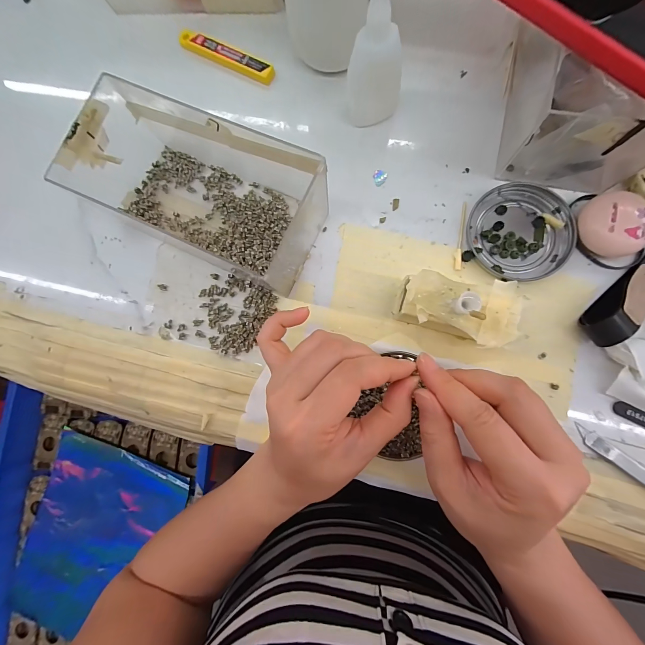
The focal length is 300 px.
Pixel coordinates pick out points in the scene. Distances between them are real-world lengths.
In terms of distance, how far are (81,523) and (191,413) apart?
50.6 cm

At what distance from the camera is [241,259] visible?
249mm

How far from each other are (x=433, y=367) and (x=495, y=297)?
0.080m

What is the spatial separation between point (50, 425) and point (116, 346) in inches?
18.00

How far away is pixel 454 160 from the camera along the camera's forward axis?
0.256 meters

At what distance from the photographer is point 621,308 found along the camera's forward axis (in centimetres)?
20.5

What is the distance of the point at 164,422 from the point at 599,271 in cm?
37.6

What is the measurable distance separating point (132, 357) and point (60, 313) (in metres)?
0.089

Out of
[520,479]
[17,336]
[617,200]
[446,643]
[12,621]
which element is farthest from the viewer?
[12,621]

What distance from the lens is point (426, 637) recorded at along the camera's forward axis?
0.579ft

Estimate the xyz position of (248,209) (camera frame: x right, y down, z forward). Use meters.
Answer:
(-0.065, -0.099, 0.258)

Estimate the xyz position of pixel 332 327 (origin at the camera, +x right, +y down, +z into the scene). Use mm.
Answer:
(9, 4, 246)

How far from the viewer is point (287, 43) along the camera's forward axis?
278 mm

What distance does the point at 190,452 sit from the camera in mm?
516

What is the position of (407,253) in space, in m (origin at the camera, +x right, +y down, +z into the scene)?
(0.071, -0.058, 0.249)

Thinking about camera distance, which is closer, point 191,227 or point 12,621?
point 191,227

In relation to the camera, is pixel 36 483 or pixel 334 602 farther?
pixel 36 483

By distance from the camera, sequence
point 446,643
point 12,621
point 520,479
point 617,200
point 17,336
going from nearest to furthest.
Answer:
point 520,479 → point 446,643 → point 617,200 → point 17,336 → point 12,621

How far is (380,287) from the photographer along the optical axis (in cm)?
24.8

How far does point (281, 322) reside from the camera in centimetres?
19.4

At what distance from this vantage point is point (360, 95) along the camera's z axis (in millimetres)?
244

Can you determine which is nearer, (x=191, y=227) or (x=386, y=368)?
(x=386, y=368)

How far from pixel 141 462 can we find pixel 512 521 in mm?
578
